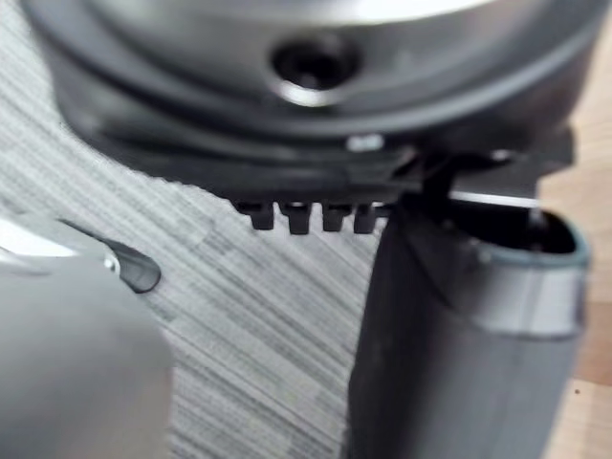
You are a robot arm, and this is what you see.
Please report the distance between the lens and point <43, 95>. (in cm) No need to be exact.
48
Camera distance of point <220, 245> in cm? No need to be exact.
57
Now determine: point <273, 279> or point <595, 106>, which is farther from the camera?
point <273, 279>
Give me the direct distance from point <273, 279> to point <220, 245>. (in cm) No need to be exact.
13
